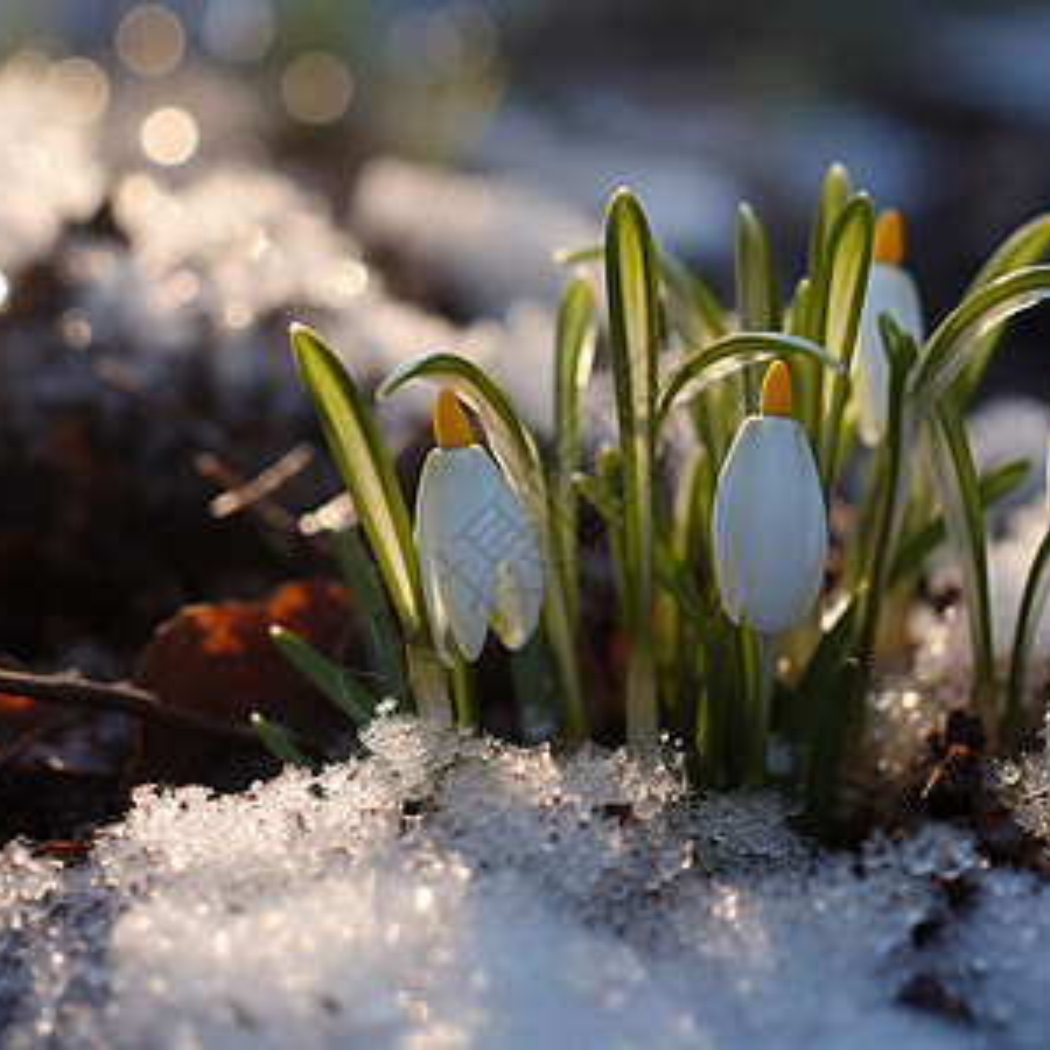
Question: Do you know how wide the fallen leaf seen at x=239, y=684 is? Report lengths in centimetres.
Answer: 2.6 centimetres

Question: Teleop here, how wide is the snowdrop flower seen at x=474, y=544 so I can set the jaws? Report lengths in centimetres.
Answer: 1.3 centimetres

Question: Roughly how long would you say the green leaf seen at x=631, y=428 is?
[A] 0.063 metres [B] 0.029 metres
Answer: A

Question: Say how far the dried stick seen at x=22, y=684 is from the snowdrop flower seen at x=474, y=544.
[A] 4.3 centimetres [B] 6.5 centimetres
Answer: B

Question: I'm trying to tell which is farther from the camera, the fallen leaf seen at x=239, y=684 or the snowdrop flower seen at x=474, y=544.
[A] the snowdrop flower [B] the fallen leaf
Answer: B

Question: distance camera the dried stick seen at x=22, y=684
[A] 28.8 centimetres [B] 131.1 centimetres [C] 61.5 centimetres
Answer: A

